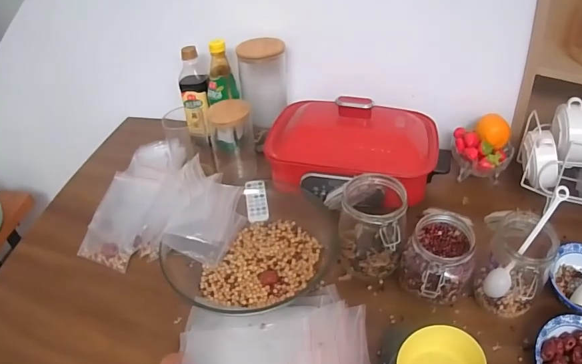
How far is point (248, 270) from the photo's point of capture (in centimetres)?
62.3

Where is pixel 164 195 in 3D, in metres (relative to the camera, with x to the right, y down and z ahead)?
(-0.230, 0.022, 0.725)

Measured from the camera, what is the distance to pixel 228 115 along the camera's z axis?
30.21 inches

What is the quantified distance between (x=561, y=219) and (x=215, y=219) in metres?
0.673

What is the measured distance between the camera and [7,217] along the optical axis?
1347mm

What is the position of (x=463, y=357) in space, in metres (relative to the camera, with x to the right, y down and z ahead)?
(0.226, 0.229, 0.471)

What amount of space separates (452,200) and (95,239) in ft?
2.318

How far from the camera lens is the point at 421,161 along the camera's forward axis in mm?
726

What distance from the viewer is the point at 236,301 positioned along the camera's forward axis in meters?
0.585

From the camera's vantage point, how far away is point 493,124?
755 millimetres

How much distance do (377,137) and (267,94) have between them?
0.268 metres

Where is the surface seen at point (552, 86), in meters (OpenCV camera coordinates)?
(0.564, -0.222, 0.748)

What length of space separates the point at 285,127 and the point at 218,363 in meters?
0.465

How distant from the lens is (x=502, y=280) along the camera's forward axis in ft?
1.796

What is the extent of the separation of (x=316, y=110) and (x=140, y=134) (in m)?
0.511

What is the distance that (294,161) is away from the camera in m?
0.752

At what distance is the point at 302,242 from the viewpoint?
67.0 centimetres

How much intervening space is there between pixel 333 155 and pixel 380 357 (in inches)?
14.38
